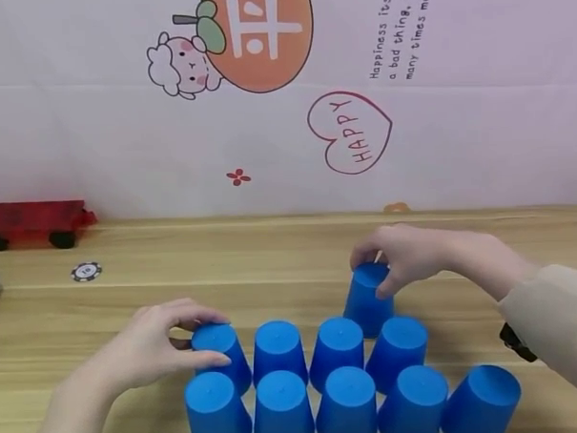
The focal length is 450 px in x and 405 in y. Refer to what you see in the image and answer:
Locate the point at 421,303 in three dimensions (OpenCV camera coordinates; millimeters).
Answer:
(157, 114, 527)

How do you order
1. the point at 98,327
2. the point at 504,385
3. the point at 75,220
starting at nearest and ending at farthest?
the point at 504,385
the point at 98,327
the point at 75,220

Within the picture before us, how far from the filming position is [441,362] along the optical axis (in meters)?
0.496

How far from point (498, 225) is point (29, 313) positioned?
0.670m

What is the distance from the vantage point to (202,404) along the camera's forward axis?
0.370 m

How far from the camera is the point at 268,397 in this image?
1.217ft

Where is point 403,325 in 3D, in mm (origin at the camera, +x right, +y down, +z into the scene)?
(111, 116, 428)

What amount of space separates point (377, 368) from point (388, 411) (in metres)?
0.045

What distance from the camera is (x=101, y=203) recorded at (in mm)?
705

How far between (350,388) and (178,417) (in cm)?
18.9

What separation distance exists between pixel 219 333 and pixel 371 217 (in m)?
0.375

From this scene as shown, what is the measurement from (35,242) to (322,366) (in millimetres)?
479

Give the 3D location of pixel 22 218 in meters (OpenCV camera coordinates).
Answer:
(-0.395, 0.005, 0.674)

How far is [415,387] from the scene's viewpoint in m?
0.377

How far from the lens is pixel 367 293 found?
19.21 inches

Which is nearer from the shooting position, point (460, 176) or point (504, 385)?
point (504, 385)

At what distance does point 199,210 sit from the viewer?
720mm

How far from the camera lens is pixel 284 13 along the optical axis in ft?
1.717

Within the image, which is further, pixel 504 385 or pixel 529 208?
pixel 529 208

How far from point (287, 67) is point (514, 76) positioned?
27.5cm

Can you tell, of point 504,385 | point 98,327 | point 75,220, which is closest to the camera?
point 504,385

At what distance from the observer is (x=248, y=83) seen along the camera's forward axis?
1.895 feet

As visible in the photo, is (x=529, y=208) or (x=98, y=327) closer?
(x=98, y=327)
